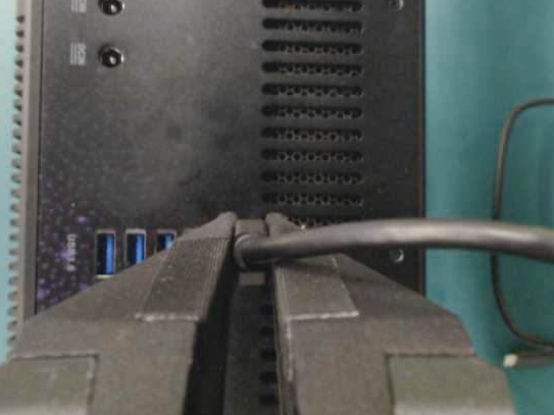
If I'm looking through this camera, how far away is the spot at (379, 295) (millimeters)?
98 millimeters

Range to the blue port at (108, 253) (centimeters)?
16.8 centimeters

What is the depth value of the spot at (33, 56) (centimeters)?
16.6 centimeters

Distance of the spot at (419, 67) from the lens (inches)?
7.1 inches

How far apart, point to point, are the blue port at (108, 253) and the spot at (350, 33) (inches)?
3.4 inches

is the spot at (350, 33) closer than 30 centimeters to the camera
Yes

